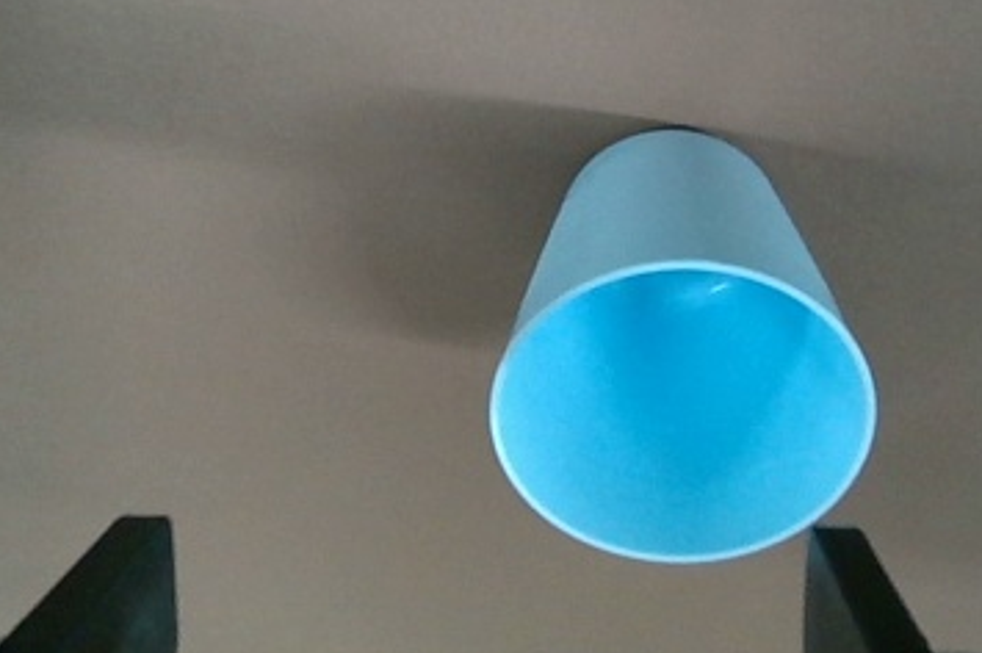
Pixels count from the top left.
Question: Does the blue cup seen at (x=681, y=408) sit on the left-hand side of the gripper in this picture?
Answer: nope

